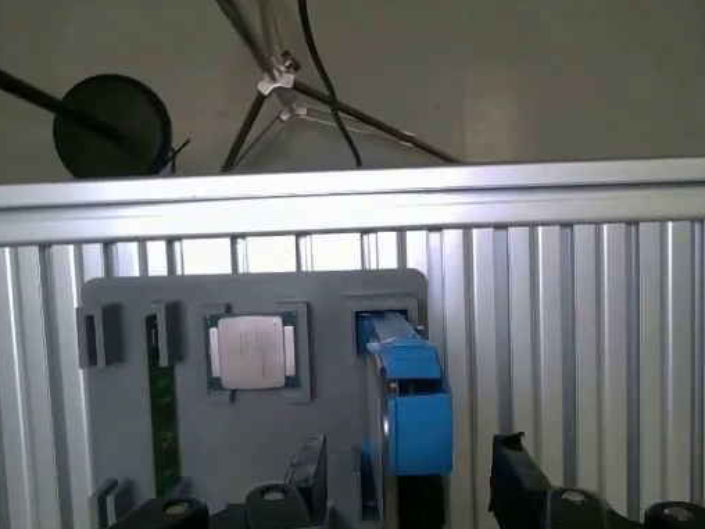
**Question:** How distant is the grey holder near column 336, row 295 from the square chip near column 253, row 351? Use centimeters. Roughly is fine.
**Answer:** ~6 centimeters

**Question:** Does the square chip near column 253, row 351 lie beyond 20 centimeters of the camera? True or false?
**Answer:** true

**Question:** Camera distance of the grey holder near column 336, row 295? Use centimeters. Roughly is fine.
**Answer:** Approximately 32 centimeters.

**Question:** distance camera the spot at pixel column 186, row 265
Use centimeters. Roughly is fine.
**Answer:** It's 33 centimeters away.

